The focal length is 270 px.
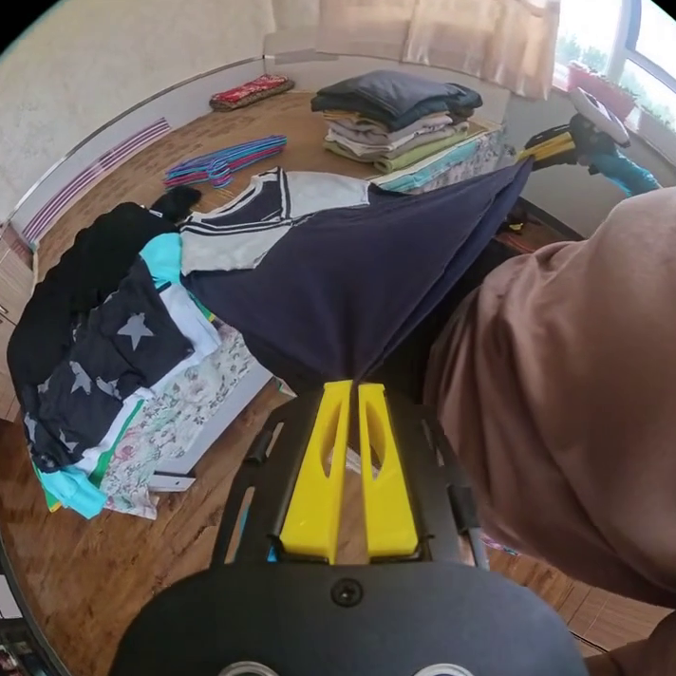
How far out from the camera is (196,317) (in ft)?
1.705

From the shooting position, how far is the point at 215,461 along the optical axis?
96.9cm

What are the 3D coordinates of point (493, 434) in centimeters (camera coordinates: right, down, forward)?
(14.9, 8.8, 21.7)

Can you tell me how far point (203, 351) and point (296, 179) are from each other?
608 mm

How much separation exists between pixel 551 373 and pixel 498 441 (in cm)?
8.1

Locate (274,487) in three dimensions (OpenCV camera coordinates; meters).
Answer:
(-0.019, 0.043, 0.069)

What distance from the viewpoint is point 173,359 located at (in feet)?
1.689

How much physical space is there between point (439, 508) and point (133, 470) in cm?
86.1

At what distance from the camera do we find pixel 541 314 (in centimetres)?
22.2

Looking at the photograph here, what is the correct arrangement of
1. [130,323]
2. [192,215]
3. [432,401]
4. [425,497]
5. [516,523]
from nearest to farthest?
[425,497], [516,523], [432,401], [130,323], [192,215]

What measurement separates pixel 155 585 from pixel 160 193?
1728mm

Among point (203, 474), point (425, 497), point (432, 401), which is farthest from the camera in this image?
point (203, 474)

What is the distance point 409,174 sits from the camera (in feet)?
2.791

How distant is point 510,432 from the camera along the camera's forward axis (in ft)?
0.671

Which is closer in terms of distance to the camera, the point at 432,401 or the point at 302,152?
the point at 432,401

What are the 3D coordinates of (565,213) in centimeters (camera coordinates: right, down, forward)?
(160.0, -99.1, 140.9)

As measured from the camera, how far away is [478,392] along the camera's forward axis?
9.60 inches

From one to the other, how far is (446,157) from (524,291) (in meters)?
1.046

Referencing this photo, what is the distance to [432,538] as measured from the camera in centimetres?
5.1

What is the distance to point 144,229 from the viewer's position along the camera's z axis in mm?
632

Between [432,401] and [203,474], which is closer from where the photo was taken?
[432,401]

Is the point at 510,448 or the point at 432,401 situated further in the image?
the point at 432,401

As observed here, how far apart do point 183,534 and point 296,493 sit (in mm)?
1245
